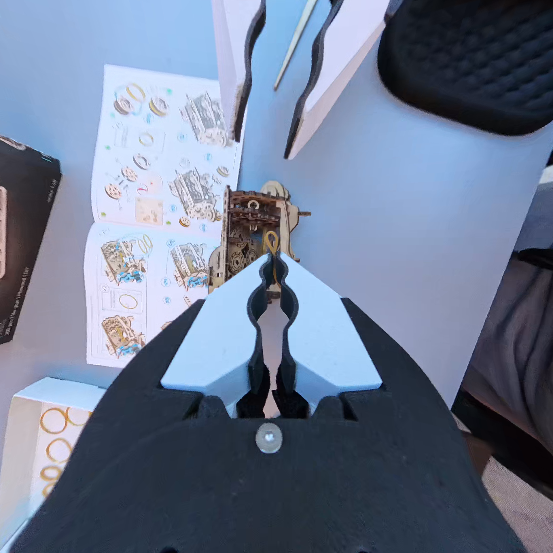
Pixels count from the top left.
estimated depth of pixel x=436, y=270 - 9.7 inches
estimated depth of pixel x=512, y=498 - 43.2 inches
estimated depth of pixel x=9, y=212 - 7.9 inches
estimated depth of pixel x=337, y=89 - 4.3 inches
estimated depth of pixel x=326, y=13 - 8.7 inches
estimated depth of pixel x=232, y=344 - 3.0 inches
